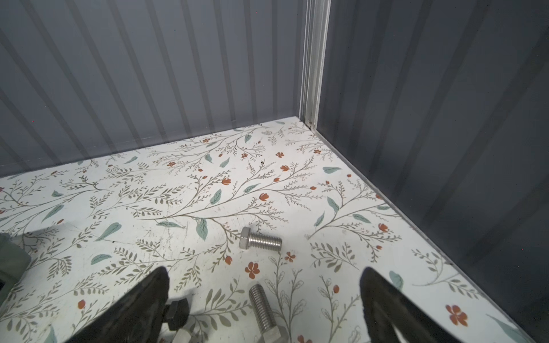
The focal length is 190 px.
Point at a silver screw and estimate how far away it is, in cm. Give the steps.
Pixel: (250, 239)
Edge pixels: (240, 237), (281, 242)
Apparent size = sqrt((281 - 240)**2 + (242 - 237)**2) = 41 px
Actual size ~ 4.9 cm
Distance = focal length * actual size / apparent size = 190 * 4.9 / 41 = 22.7 cm
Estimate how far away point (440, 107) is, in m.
0.231
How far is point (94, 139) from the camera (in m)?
0.422
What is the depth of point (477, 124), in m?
0.200
